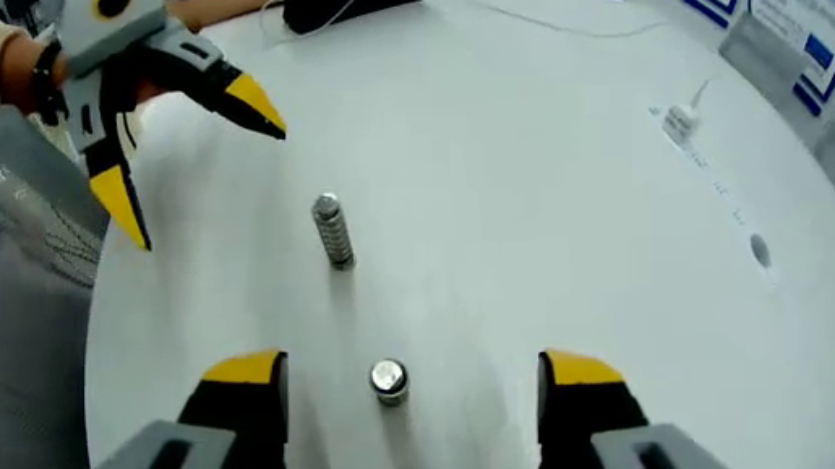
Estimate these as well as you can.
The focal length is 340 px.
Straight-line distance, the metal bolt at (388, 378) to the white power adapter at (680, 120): 37.0 centimetres.
